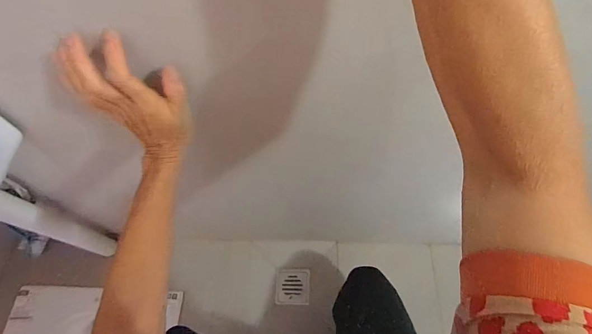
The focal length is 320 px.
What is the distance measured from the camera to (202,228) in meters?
0.91

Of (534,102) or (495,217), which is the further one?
(495,217)

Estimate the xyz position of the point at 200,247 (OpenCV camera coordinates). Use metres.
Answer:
(-0.270, 0.226, 0.898)

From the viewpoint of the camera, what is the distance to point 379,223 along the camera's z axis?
88.5 centimetres

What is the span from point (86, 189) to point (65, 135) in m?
0.14

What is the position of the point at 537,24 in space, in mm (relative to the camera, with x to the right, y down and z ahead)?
(117, -69, 154)

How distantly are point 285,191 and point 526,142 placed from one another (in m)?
0.80

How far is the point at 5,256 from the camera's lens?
84.0cm

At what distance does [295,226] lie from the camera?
3.095ft

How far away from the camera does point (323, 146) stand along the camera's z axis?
920mm

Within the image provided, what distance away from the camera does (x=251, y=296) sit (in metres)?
0.89

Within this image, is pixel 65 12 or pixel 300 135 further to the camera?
pixel 300 135

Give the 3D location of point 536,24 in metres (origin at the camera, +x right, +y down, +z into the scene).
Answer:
(0.116, -0.069, 0.154)

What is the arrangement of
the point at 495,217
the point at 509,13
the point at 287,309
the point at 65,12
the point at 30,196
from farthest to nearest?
the point at 287,309
the point at 30,196
the point at 65,12
the point at 495,217
the point at 509,13

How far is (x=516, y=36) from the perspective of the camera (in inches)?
6.19

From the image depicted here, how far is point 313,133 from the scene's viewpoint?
35.99 inches

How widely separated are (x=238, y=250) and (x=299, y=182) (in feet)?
0.86

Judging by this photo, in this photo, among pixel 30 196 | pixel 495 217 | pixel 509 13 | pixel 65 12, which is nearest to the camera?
pixel 509 13

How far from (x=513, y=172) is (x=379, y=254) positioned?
0.74 metres

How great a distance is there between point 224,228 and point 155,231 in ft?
1.93

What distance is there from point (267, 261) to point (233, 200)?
202 mm

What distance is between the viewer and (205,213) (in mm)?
914

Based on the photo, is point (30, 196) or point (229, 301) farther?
point (229, 301)
